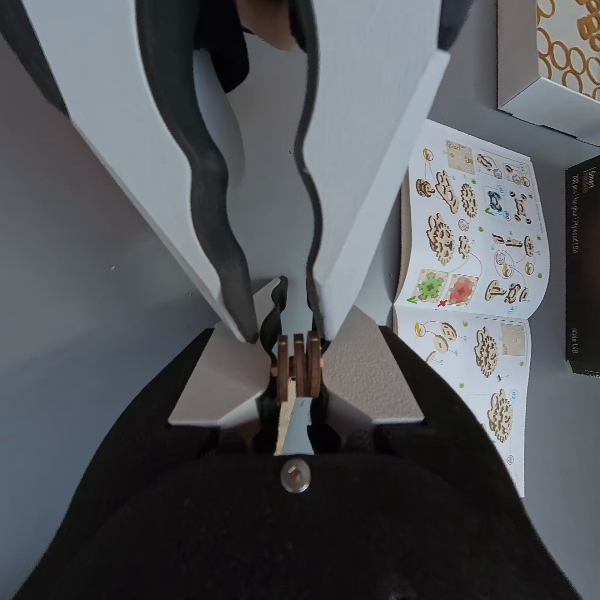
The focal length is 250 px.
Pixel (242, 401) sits 7 cm from the camera.
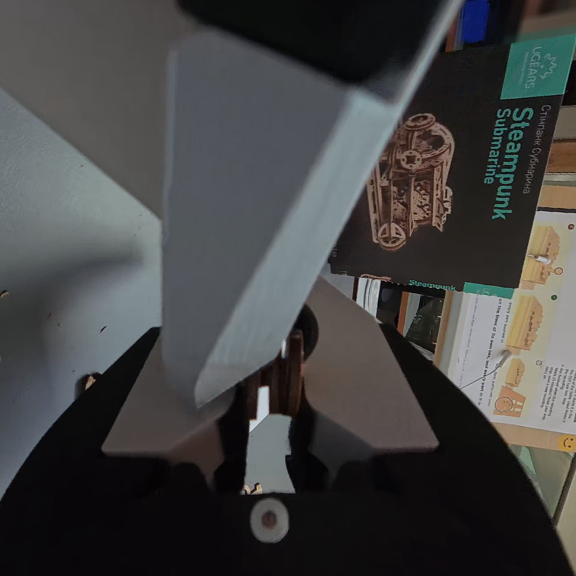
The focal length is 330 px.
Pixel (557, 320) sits 43 cm from the camera.
